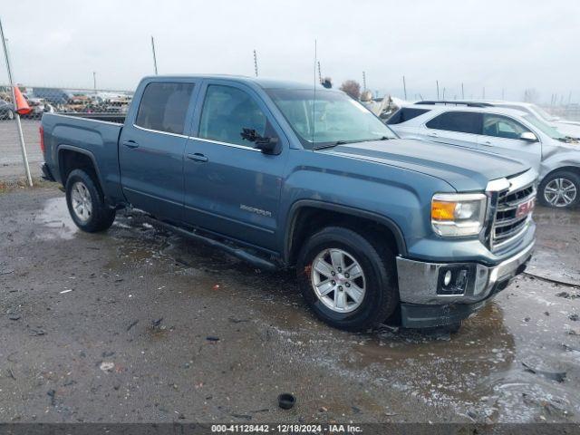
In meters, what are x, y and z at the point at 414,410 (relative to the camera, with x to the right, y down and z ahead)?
(0.73, 1.14, 2.82)

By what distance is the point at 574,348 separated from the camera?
355cm

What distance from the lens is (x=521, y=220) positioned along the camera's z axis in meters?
3.80

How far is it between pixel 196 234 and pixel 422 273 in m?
2.42

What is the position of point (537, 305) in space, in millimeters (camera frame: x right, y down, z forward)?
(2221, 792, 4281)

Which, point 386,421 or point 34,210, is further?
point 34,210

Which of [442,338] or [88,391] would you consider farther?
[442,338]

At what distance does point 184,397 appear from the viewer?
289 centimetres

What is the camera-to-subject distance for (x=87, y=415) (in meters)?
2.71

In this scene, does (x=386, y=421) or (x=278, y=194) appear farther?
(x=278, y=194)

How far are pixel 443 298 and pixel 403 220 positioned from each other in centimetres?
60

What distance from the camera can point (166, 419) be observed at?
270 centimetres

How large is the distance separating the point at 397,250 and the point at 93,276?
3.04m

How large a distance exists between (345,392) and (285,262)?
132cm

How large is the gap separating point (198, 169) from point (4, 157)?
35.8 feet

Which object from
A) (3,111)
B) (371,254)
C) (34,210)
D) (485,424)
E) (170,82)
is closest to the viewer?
(485,424)

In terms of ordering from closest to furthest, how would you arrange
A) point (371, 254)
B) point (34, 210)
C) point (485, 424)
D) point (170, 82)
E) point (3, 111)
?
point (485, 424), point (371, 254), point (170, 82), point (34, 210), point (3, 111)

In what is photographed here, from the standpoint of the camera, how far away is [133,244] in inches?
228

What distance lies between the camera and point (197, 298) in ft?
14.1

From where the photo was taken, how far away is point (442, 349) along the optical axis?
3.52m

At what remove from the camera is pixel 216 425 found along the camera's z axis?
268 cm

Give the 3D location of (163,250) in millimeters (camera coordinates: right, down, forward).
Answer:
(-1474, 386, 5570)

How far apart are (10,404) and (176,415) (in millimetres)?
988
